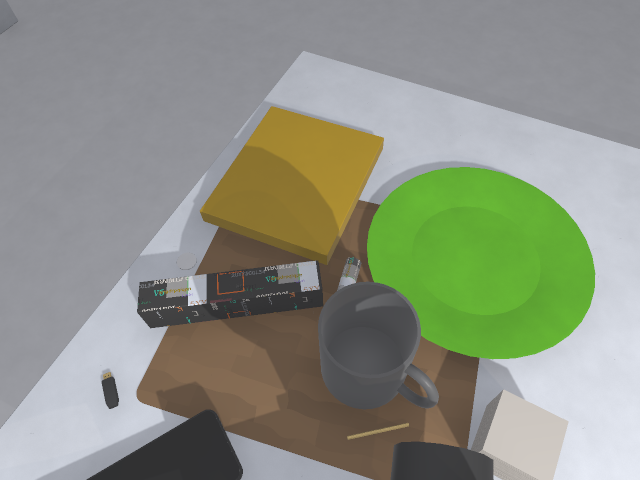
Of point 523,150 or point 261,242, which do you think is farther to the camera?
point 523,150

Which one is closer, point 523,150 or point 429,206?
point 429,206

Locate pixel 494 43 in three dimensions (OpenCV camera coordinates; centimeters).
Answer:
(66.8, -75.2, 185.1)

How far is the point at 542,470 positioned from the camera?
40.9 cm

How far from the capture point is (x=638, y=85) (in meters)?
1.704

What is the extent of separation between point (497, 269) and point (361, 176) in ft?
0.670

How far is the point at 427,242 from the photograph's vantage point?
598mm

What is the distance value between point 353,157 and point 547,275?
0.281 m

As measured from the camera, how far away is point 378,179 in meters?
0.660

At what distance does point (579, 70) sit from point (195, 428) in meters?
1.844

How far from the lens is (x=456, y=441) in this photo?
1.564 ft

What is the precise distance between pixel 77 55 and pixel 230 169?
1609 mm

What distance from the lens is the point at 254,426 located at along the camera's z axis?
48.9cm

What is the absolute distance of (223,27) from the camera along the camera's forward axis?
1952mm

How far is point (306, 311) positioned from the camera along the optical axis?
0.556 meters

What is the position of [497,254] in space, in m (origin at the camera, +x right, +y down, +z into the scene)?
(0.215, 0.018, 0.586)

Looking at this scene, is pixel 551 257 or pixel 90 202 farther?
pixel 90 202
